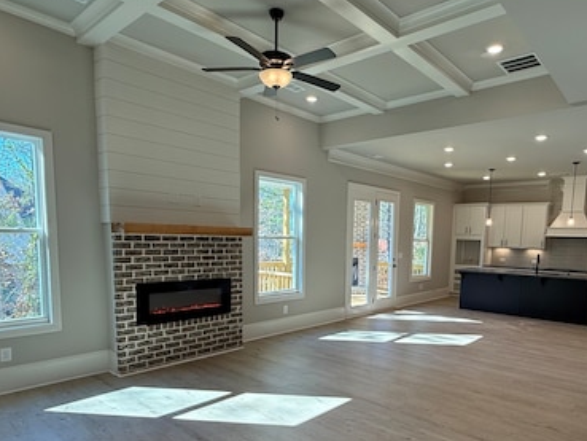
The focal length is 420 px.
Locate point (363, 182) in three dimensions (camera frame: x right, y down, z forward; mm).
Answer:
(1316, -640, 7608)

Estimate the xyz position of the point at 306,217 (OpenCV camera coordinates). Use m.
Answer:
(0.24, 0.00, 6.52)

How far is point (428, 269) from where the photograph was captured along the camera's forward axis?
940 cm

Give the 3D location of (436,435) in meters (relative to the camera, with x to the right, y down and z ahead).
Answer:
(1.07, 1.60, 2.78)

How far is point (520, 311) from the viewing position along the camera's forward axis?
24.0 ft

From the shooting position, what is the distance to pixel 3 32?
13.5ft

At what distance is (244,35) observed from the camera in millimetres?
4275

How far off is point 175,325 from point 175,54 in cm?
289

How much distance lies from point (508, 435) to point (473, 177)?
7.39m

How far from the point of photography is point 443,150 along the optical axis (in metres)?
6.65

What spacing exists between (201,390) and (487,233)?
8.08 metres

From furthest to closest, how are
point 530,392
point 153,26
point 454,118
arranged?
point 454,118, point 153,26, point 530,392

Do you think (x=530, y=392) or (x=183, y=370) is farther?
(x=183, y=370)

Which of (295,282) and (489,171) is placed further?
(489,171)

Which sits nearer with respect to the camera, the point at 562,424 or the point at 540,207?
the point at 562,424

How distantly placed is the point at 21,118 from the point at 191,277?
212 centimetres

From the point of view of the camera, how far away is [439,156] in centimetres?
717

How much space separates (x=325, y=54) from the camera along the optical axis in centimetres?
335

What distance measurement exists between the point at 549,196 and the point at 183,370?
8.55 meters

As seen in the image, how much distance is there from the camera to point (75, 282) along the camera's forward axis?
4.36 meters

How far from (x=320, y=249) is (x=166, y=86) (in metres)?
3.19

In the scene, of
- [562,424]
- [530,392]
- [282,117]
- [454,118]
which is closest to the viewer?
[562,424]

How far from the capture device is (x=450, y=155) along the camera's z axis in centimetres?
700
